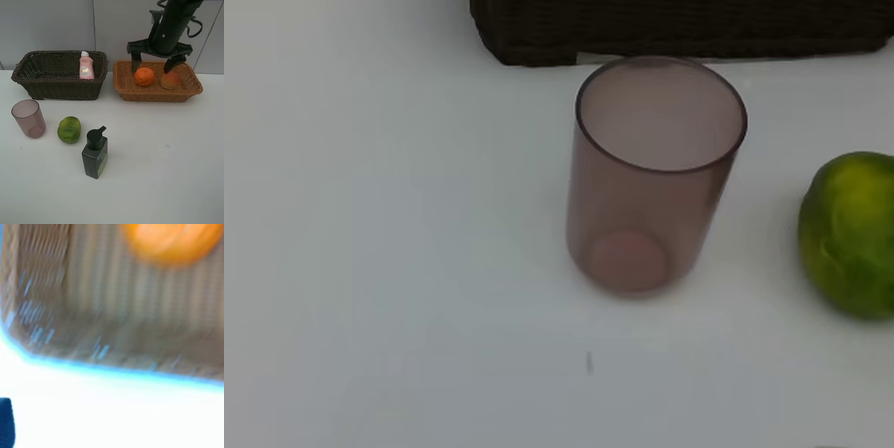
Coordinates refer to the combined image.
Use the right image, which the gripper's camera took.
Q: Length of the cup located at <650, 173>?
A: Roughly 10.8 cm.
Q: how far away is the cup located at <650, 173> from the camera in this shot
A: Roughly 35.5 cm.
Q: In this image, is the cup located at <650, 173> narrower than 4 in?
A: Yes.
